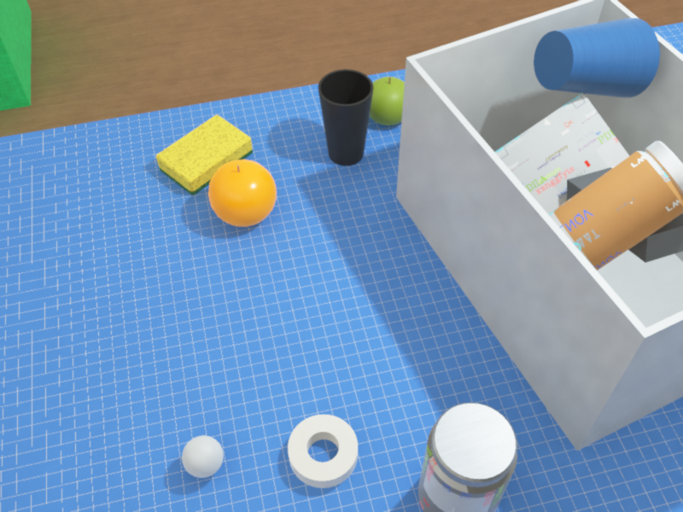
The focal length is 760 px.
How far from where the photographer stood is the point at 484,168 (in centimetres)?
72.5

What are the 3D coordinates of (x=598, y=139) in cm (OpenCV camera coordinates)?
(27.4, -12.4, 80.8)

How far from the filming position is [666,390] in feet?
2.441

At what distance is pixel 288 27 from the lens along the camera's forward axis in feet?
8.490

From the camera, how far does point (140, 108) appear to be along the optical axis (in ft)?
7.703

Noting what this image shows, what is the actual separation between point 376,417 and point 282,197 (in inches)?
12.81

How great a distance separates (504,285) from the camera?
2.550 ft

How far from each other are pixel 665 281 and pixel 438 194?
0.289 metres

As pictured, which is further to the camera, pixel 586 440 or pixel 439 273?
pixel 439 273

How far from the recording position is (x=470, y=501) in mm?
637

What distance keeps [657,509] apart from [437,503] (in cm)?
22.6

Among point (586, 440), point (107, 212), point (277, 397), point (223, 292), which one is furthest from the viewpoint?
point (107, 212)

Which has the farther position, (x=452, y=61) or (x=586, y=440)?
(x=452, y=61)

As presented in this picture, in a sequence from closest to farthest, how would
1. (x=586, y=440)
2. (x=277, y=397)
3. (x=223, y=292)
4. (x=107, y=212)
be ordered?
(x=586, y=440)
(x=277, y=397)
(x=223, y=292)
(x=107, y=212)

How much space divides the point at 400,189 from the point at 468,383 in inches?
10.44

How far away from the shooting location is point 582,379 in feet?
2.293

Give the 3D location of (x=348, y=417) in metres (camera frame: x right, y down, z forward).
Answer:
(0.008, 0.168, 0.786)

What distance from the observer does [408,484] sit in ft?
2.438

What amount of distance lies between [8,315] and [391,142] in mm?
527

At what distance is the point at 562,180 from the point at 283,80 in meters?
1.731

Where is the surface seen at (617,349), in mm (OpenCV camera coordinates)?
(229, 77, 627)

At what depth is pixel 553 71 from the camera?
2.606 ft

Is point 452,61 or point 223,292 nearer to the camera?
point 452,61
